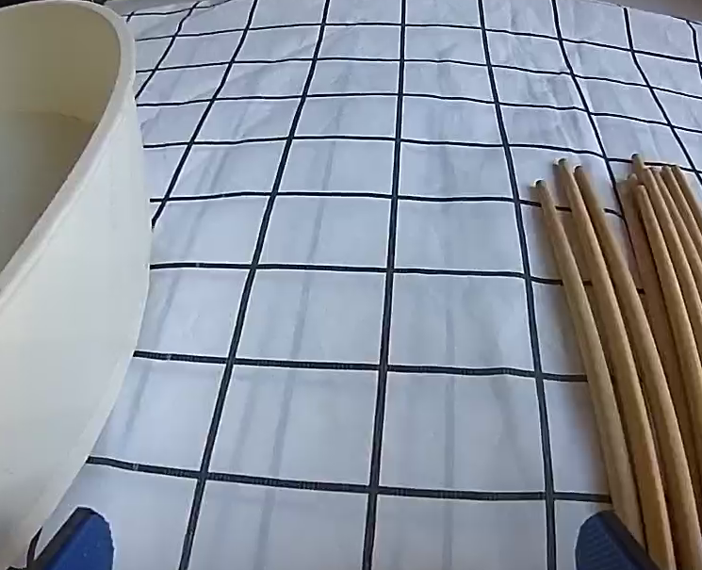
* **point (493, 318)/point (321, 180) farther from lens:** Point (321, 180).
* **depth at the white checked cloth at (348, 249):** 204 mm.
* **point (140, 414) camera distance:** 163 mm.
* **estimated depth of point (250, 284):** 195 mm.
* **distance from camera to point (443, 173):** 230 mm.
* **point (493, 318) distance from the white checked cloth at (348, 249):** 57 mm.
